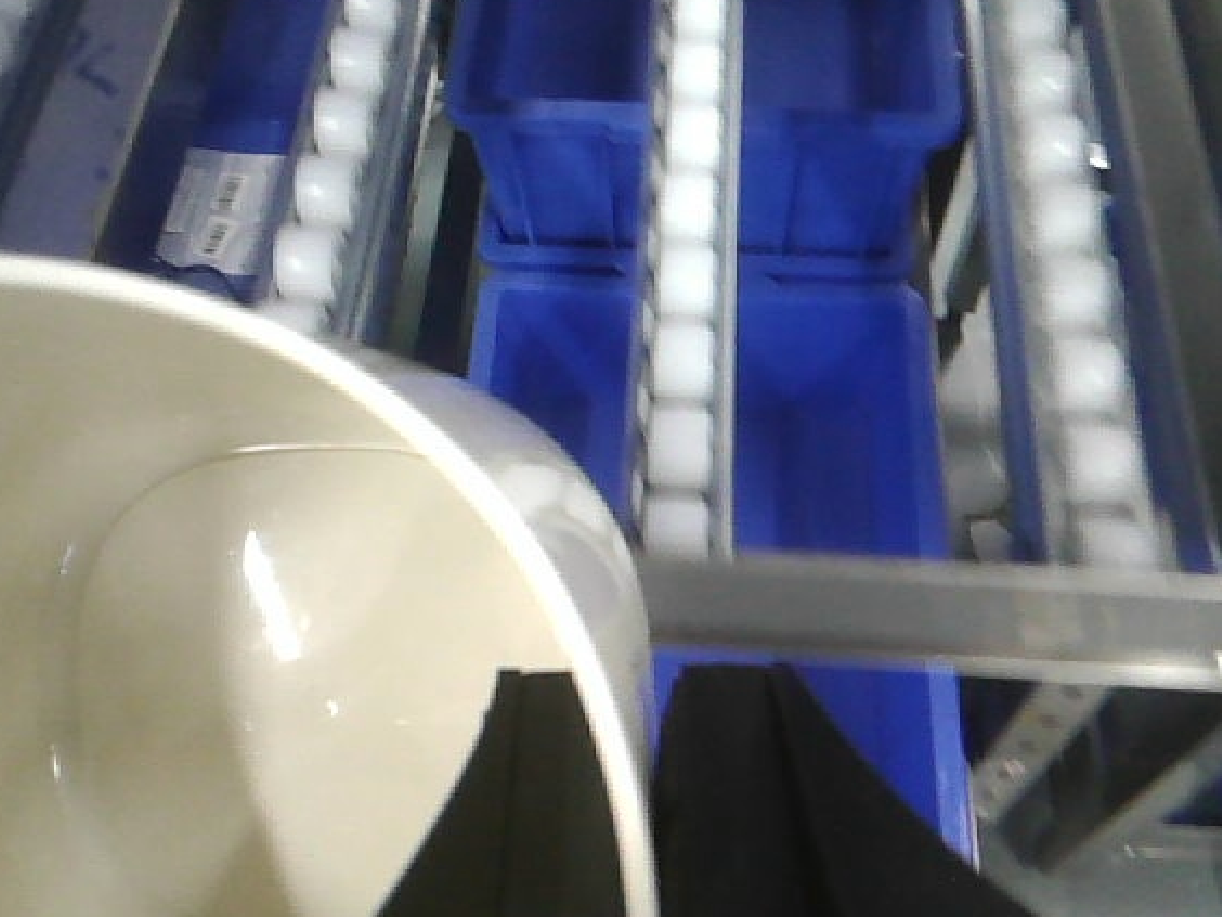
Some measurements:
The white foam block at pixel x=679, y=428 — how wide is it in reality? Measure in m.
around 0.024 m
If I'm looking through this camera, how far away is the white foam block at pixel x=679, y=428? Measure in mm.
around 382 mm
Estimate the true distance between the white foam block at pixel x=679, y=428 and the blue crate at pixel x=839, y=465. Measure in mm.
around 531 mm
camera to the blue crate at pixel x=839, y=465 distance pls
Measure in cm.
around 89.2 cm
